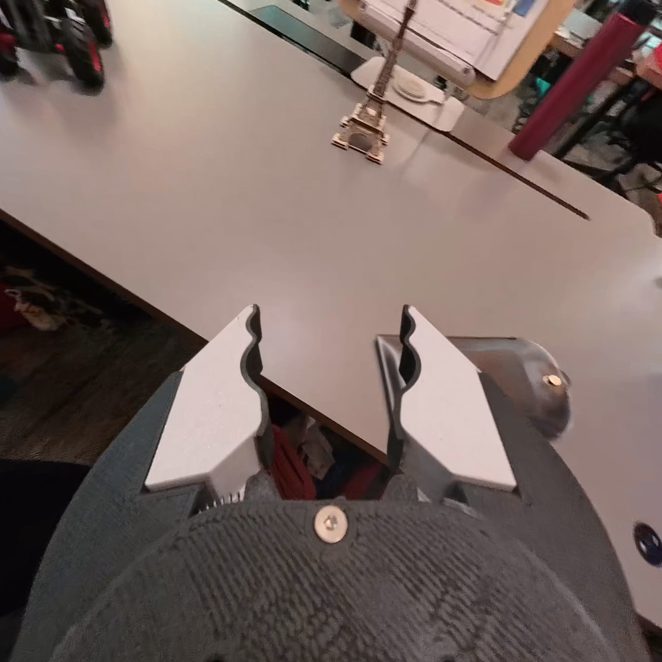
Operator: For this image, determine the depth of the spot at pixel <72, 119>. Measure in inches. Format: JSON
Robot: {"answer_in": 12.9}
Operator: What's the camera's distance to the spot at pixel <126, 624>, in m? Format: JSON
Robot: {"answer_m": 0.039}
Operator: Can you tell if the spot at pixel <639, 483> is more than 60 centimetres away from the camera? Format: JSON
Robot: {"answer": false}
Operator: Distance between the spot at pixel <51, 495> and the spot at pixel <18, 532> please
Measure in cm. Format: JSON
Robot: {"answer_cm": 4.3}
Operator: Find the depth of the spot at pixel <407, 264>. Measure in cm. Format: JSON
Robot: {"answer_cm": 35.8}
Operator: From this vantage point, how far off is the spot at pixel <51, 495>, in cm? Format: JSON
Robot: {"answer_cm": 27.9}
